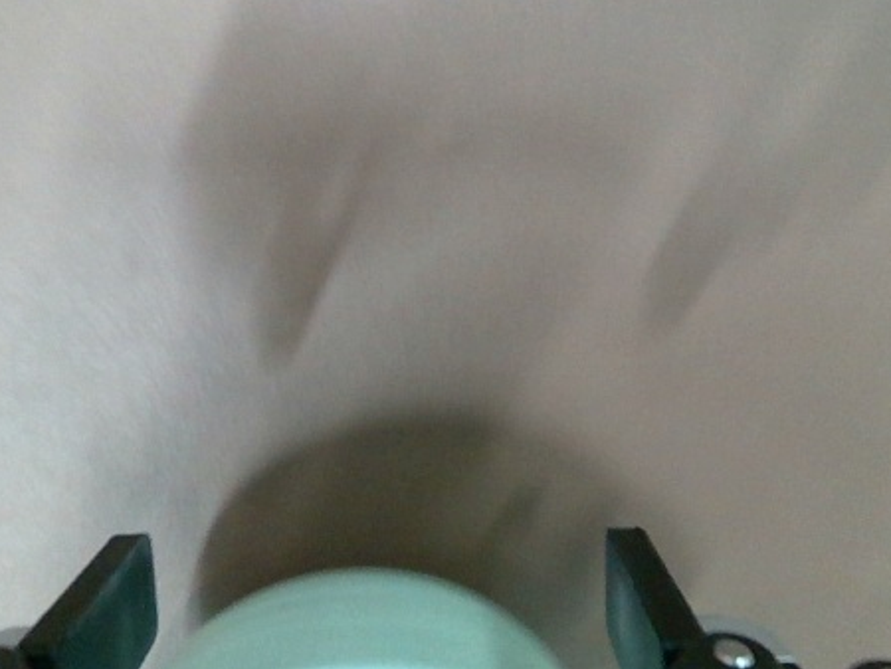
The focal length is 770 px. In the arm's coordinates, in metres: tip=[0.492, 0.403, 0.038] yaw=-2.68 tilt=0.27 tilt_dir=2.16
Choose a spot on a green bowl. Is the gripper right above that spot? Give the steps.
Green bowl: pixel (353, 630)
Where the gripper would land: (385, 433)
Error right in the image ≈ -0.007 m
Error up in the image ≈ -0.013 m
Image right, in the arm's axes = (cos(yaw), sin(yaw)) = (cos(-2.68), sin(-2.68)) = (-0.895, -0.445)
Image up, in the arm's axes = (-sin(yaw), cos(yaw)) = (0.445, -0.895)
Move = error right × image right + error up × image up = -0.007 × (-0.895, -0.445) + (-0.013) × (0.445, -0.895) = (0.000, 0.015) m
Goal = tip + move = (0.492, 0.403) + (0.000, 0.015) = (0.492, 0.418) m
Length of the move = √(0.000² + 0.015²) = 0.015 m
Lined up (within 0.02 m)? 0.015 < 0.02, so yes
